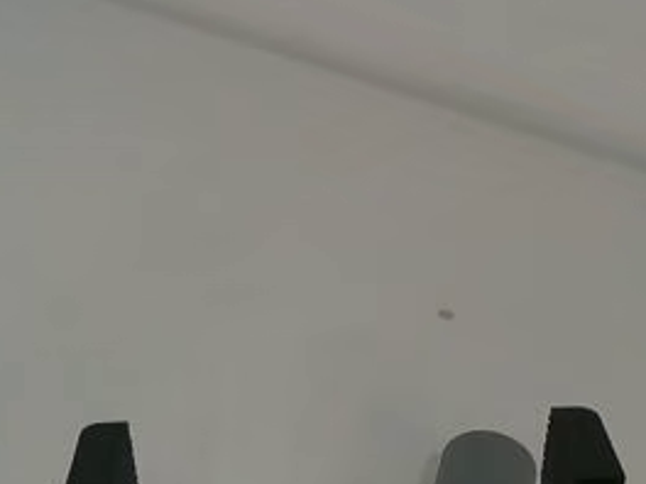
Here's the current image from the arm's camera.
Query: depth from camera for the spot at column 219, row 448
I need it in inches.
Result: Approx. 11.4 in.
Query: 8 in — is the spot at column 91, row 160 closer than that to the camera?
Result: No.
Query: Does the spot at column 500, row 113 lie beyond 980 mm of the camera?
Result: No.
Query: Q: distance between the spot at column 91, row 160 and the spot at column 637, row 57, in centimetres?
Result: Approx. 24.2 cm.
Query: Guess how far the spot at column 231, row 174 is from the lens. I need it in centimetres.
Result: Approx. 40.4 cm.
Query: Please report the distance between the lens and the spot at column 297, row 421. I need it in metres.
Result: Approx. 0.302 m.
